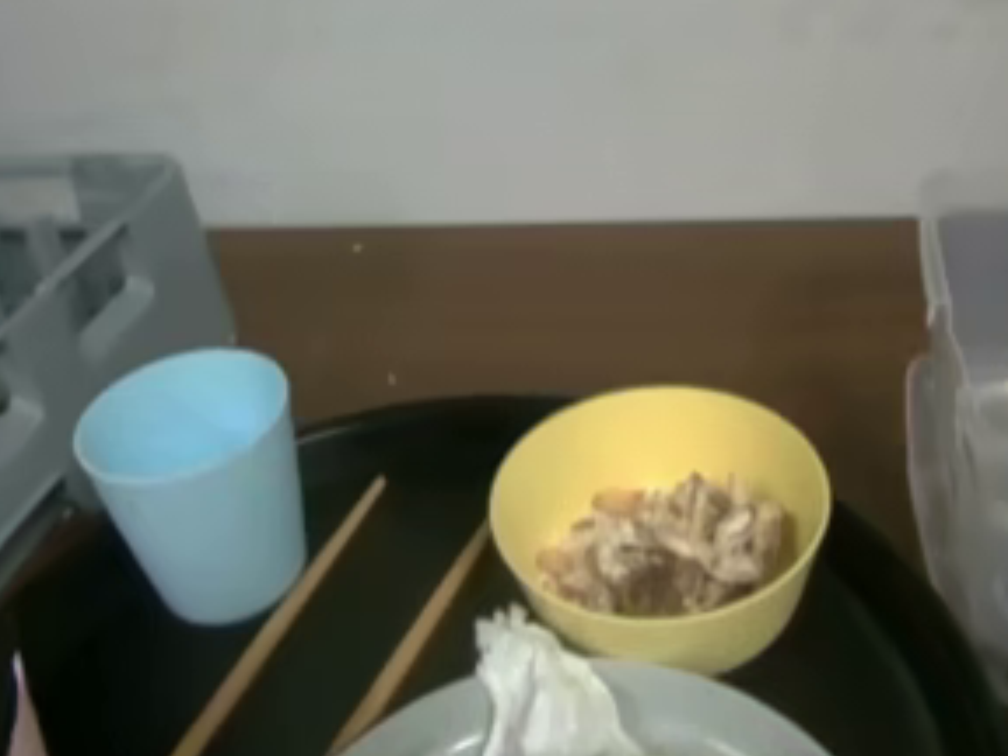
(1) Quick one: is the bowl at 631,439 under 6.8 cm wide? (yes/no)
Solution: no
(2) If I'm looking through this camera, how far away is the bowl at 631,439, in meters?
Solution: 0.456 m
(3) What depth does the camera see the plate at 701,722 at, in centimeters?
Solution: 35.9 cm
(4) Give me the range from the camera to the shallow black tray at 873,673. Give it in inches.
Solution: 15.0 in
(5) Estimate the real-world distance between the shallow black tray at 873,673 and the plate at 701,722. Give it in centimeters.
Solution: 6.5 cm
